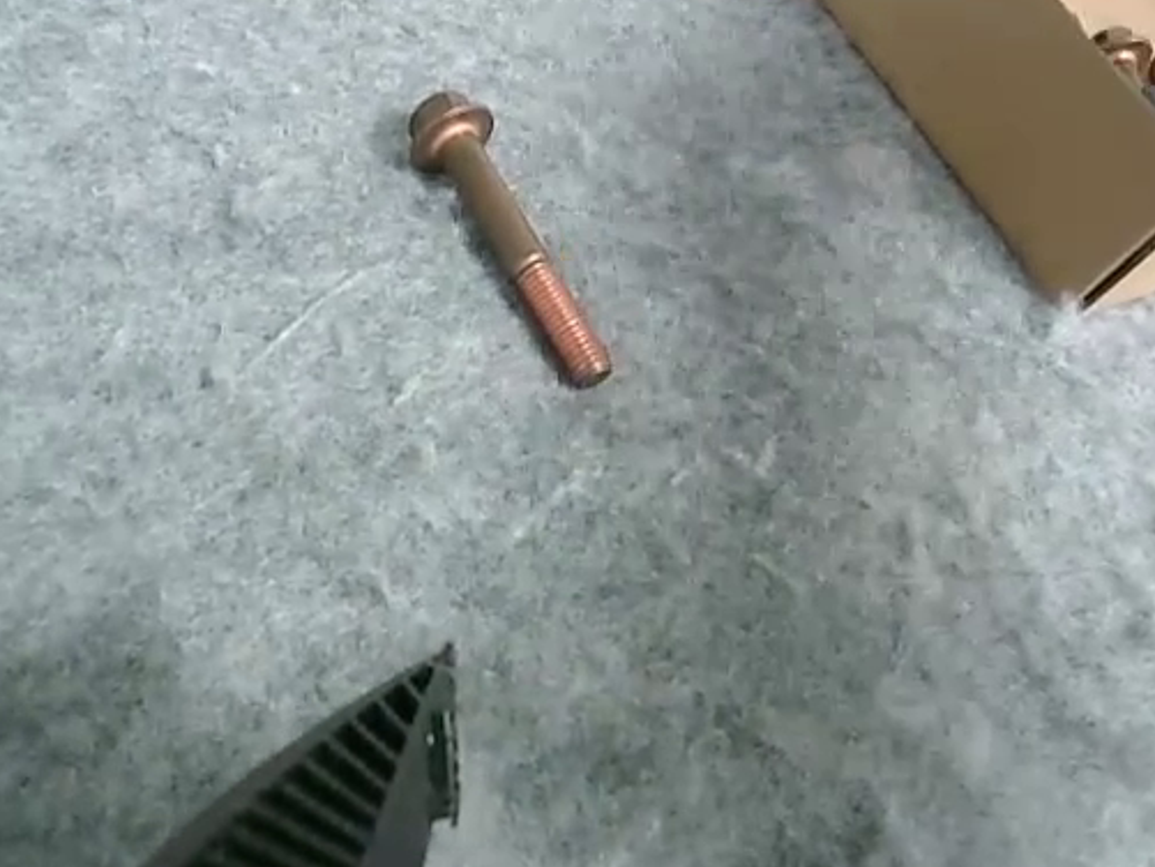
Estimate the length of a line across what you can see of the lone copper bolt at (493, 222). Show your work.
Actual size ≈ 7.6 cm
Edge pixels: (431, 95), (572, 383)
Apparent size = √((572 − 431)² + (383 − 95)²) = 321 px
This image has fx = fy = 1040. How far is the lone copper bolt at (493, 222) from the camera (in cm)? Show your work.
Depth = focal length × actual size ÷ apparent size = 1040 × 7.6 ÷ 321 = 24.6 cm
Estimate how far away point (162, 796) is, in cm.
16.6
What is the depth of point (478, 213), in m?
0.237
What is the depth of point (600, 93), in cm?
27.7
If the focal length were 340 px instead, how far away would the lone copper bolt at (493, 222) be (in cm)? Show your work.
Depth = focal length × actual size ÷ apparent size = 340 × 7.6 ÷ 321 = 8.0 cm
